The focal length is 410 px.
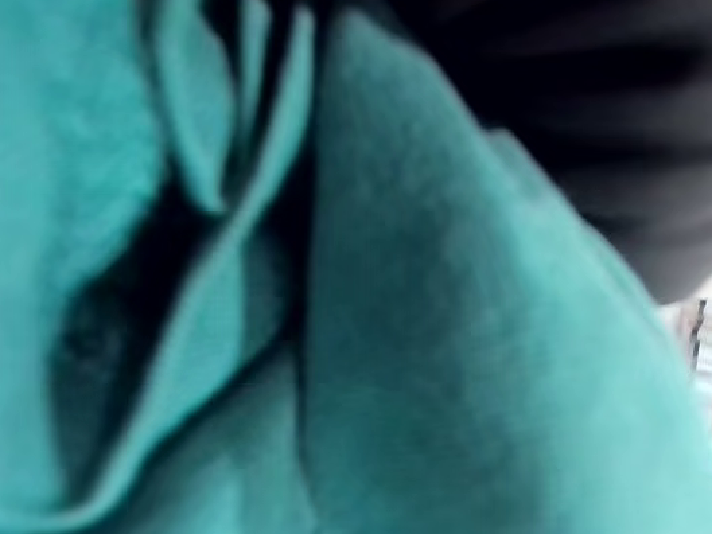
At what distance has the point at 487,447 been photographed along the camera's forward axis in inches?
1.73

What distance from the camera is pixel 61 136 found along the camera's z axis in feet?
0.143

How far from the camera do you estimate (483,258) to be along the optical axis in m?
0.046

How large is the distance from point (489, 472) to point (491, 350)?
0.045 ft

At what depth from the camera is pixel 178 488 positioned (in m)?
0.045

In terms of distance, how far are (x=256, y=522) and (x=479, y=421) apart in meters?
0.029

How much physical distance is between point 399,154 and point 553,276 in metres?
0.024

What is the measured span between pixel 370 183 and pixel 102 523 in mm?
48

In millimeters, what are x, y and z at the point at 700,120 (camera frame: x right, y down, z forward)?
(54, -23, 60)

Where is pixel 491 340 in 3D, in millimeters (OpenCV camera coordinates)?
(16, 8, 45)

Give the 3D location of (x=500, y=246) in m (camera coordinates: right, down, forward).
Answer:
(0.017, -0.002, 0.046)

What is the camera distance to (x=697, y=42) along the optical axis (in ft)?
0.179

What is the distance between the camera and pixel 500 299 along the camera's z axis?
0.045m

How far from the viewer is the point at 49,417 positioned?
0.044 metres

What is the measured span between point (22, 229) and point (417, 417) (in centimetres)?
4.3

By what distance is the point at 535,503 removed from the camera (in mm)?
43

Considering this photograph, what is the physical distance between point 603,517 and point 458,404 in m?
0.021

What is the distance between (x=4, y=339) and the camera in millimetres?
40
